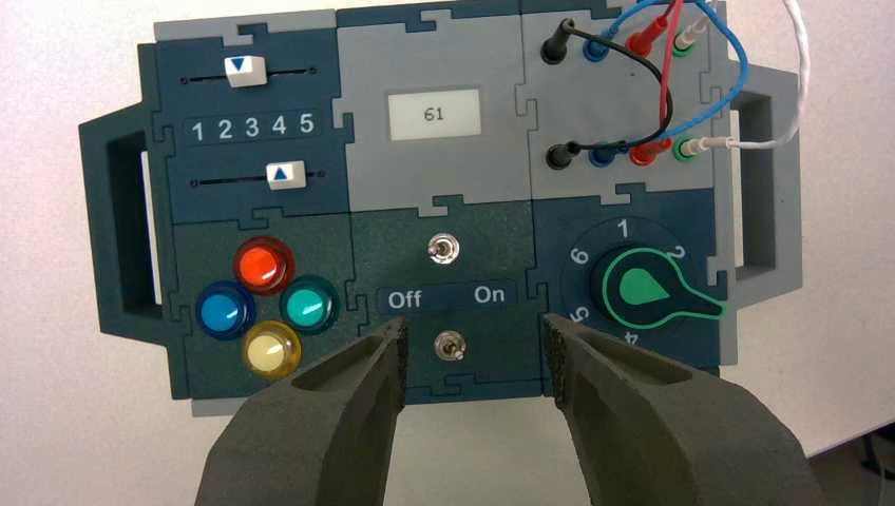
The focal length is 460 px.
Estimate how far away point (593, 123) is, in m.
0.245
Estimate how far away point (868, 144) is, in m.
0.328
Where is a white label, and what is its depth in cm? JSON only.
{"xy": [436, 115], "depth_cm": 24.7}
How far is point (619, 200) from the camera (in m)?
0.247
